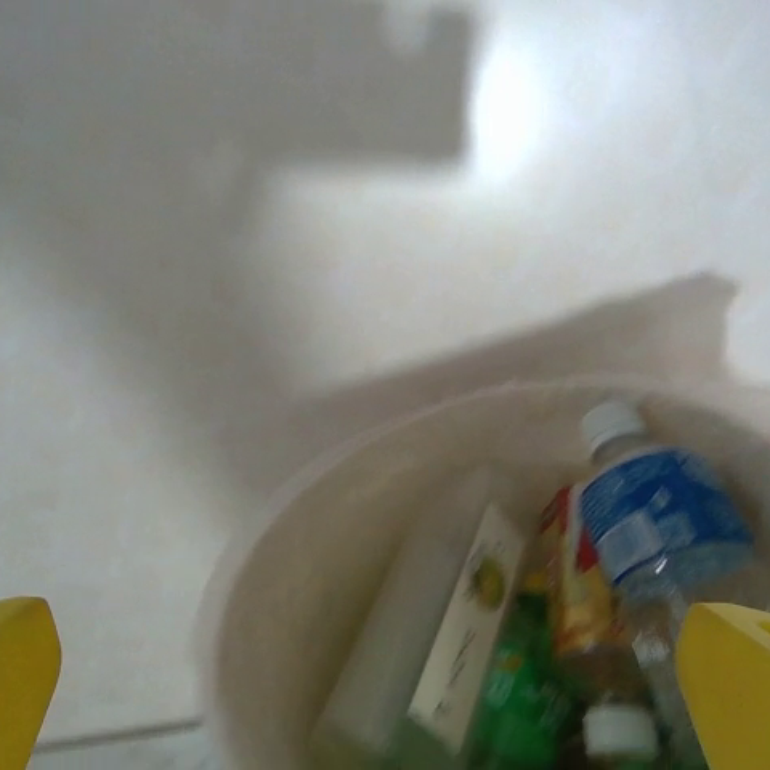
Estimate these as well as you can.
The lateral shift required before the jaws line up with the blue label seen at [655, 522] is 122mm right.
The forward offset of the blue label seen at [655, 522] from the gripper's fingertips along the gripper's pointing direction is 151mm.
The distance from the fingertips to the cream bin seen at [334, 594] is 288mm.
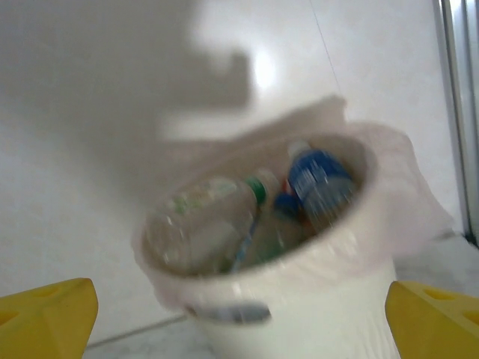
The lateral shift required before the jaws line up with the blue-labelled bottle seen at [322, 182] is 85mm right.
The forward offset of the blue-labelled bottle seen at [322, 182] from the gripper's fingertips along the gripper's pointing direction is 216mm.
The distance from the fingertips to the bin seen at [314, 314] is 154mm.
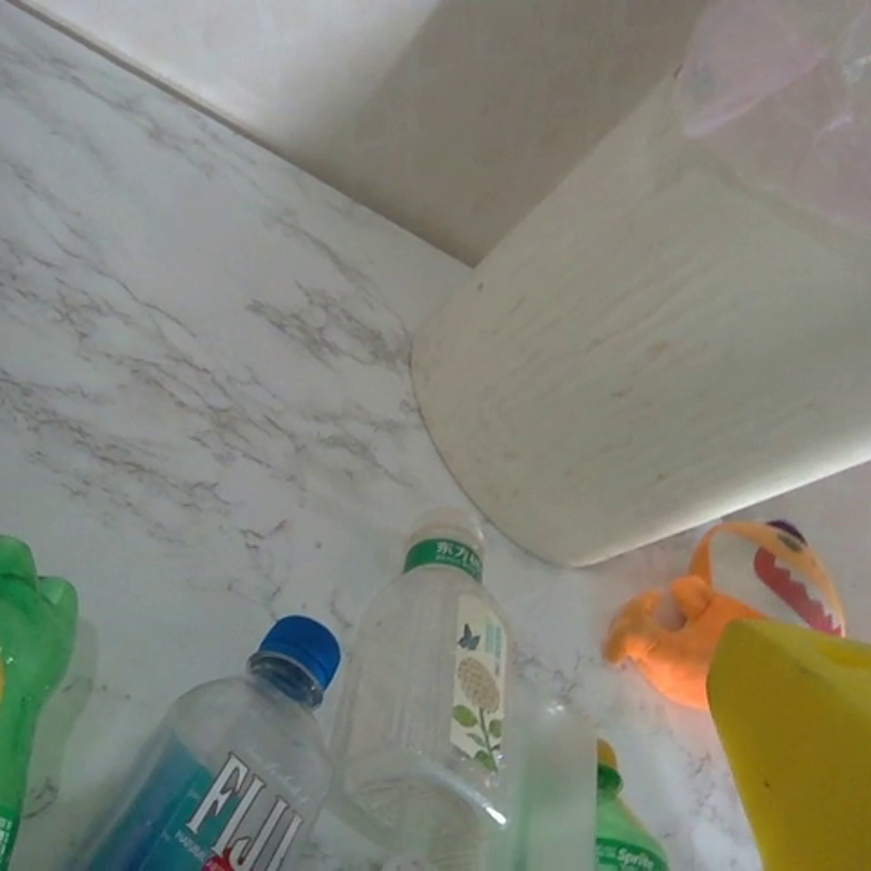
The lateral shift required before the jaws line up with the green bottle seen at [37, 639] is 90mm left.
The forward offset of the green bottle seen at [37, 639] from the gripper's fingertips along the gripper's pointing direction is 75mm.
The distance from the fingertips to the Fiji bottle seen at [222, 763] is 138mm.
